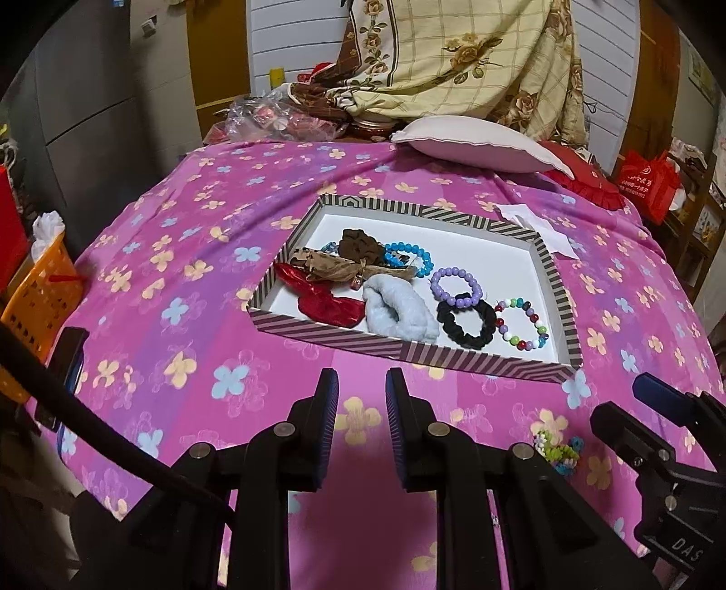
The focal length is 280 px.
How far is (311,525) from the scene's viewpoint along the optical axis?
0.517 ft

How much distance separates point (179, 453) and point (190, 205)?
0.477 m

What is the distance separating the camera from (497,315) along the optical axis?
287 millimetres

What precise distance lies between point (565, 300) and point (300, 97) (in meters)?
0.969

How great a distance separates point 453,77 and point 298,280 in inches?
37.57

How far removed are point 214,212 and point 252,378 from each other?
0.352 meters

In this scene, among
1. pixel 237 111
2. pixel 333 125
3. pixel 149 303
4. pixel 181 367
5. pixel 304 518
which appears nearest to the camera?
pixel 304 518

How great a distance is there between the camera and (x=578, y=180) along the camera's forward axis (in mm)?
551

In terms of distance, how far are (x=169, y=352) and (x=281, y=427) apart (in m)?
0.255

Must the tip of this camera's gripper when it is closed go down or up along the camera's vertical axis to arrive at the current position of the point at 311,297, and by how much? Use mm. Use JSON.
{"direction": "up", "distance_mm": 42}

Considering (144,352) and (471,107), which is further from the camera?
(471,107)

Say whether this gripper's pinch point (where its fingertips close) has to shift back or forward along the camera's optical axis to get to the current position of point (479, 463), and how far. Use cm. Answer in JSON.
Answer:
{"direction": "back", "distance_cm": 7.0}

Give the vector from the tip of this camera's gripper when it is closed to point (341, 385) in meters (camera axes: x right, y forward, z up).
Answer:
(-0.019, 0.108, -0.037)

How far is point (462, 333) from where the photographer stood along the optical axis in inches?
10.26

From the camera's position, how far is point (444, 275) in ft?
1.078

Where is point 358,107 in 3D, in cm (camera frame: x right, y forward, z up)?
(-1.6, 72.8, 62.9)

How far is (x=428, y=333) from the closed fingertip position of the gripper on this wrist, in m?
0.120

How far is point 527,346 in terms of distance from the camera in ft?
0.842

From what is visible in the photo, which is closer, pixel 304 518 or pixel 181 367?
pixel 304 518

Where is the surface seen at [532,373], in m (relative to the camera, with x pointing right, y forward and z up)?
(0.160, 0.225, -0.065)

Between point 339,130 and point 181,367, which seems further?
point 339,130

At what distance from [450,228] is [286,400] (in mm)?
317

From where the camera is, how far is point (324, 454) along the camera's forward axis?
0.250 ft

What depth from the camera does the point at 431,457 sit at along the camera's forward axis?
7.1 cm

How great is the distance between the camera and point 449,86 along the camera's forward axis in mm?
714

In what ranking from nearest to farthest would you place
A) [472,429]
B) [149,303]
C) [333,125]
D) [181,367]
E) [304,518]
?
1. [304,518]
2. [472,429]
3. [181,367]
4. [149,303]
5. [333,125]

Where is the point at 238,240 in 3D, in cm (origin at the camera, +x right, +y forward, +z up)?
(-18.3, 37.4, 9.4)
